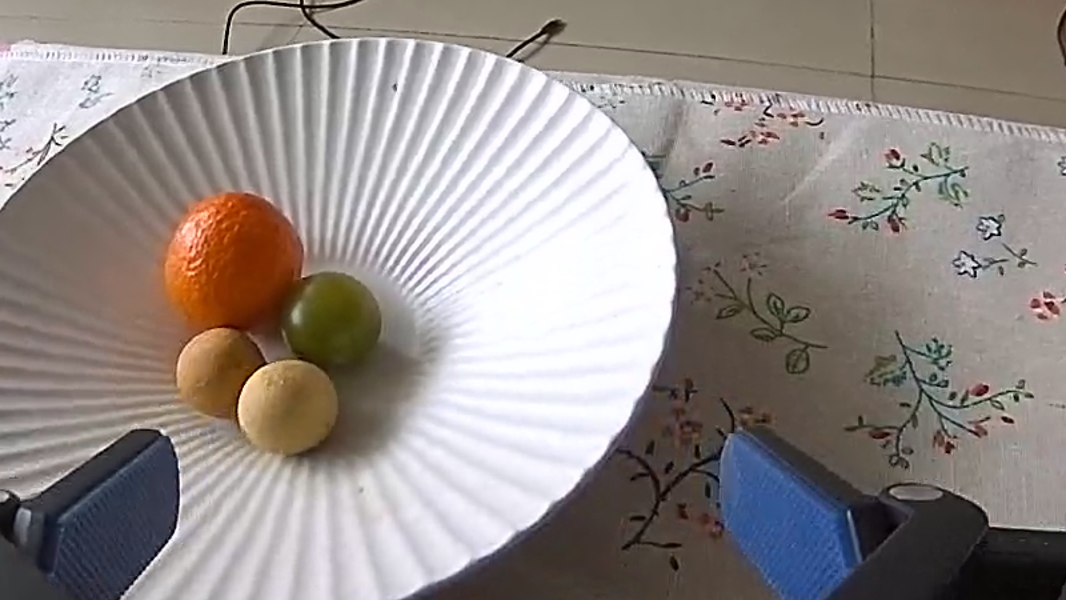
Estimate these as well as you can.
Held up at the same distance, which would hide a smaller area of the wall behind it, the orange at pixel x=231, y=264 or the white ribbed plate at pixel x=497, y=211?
The orange

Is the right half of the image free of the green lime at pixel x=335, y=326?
Yes

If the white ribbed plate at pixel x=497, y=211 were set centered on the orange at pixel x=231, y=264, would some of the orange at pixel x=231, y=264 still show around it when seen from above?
No

